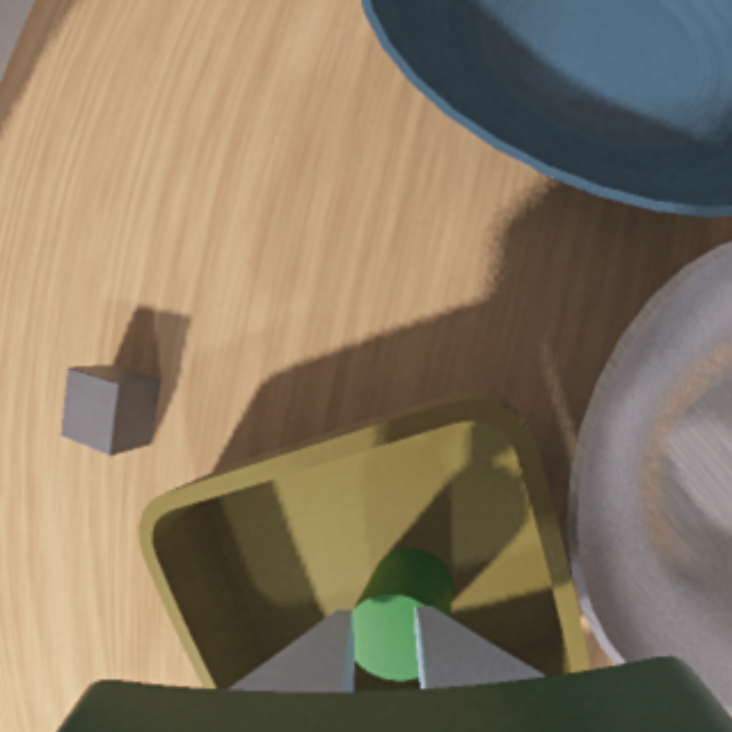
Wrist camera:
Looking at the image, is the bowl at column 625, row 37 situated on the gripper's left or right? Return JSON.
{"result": "right"}
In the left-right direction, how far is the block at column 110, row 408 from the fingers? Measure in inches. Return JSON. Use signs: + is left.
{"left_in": 4.4}
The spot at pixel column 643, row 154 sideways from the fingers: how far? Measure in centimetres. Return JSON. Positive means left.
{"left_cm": -9.8}
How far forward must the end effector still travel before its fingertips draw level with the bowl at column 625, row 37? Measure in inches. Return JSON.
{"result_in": 1.7}
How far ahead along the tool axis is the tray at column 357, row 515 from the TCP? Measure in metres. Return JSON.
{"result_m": 0.057}
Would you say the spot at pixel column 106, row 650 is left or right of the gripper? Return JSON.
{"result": "left"}
